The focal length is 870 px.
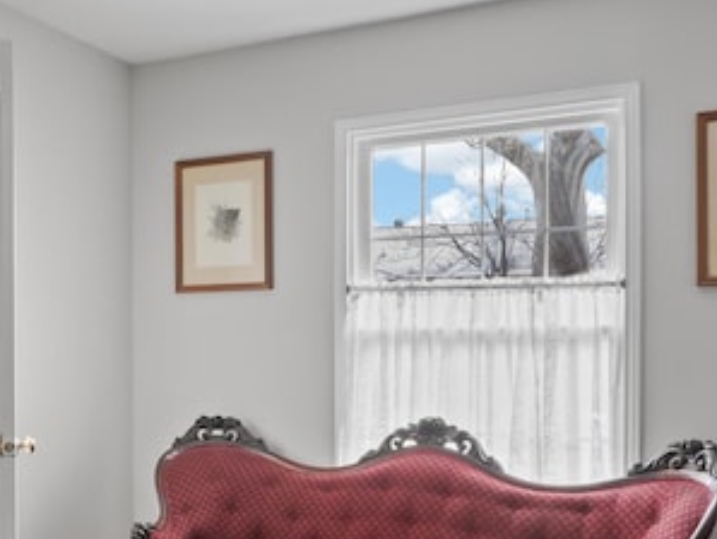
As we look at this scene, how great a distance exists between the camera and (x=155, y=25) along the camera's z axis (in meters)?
3.60

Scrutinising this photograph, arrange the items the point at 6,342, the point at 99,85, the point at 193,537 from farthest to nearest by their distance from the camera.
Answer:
the point at 99,85, the point at 193,537, the point at 6,342

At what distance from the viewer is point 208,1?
3385 mm

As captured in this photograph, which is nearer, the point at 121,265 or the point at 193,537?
the point at 193,537

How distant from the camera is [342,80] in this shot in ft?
12.1

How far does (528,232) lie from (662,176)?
1.64ft

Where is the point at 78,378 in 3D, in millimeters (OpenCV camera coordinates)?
(-1197, 464, 3588)

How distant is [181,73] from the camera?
3.99 m

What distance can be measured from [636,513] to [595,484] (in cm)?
20

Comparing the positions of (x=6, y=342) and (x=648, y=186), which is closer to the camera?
(x=6, y=342)

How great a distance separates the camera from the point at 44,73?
140 inches

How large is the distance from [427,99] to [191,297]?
1308 mm

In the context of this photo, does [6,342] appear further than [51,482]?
No

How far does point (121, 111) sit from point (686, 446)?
2737 mm

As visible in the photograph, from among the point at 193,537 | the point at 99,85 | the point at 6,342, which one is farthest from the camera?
the point at 99,85

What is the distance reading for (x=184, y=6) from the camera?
11.2ft

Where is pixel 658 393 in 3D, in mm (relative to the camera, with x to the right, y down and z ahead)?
(1032, 441, 3135)

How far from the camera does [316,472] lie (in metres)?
3.31

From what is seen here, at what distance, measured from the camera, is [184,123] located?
13.0 ft

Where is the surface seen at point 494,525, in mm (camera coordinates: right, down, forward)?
(461, 876, 2954)

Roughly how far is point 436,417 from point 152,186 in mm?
1695

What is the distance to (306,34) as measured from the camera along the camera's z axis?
3.77m

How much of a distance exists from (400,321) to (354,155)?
28.1 inches
